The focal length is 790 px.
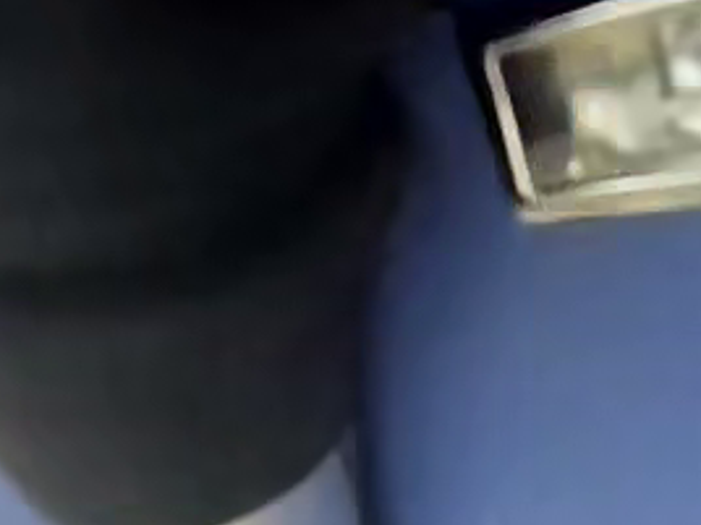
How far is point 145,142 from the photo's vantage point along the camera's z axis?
77mm

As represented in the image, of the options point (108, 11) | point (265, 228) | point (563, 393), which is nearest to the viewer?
point (108, 11)

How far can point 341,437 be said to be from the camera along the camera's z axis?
0.123 meters

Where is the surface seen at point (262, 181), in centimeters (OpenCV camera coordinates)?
(-0.8, -0.8, 8.6)

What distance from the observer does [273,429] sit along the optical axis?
0.358 ft

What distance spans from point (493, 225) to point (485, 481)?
0.050m

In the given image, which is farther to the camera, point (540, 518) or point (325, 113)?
point (540, 518)

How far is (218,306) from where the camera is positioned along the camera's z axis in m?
0.090

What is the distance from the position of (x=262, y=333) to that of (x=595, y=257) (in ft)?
0.153

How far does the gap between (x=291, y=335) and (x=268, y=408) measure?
0.52 inches

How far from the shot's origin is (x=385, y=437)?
0.134 m

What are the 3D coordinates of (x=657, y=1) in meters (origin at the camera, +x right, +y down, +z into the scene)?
(0.027, -0.023, 0.070)

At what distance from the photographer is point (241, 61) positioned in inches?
2.88

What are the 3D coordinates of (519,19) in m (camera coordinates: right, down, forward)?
(0.016, -0.023, 0.079)

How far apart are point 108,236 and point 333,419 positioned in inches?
1.83

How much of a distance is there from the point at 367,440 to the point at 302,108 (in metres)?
0.066

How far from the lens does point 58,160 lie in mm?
77

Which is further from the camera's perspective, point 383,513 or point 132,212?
point 383,513

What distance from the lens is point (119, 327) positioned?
87 millimetres

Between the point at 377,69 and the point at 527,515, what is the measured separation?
0.299ft

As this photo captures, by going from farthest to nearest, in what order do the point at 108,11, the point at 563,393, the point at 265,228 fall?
the point at 563,393
the point at 265,228
the point at 108,11

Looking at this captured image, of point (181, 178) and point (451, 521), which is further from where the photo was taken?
point (451, 521)

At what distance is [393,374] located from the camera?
0.133 metres
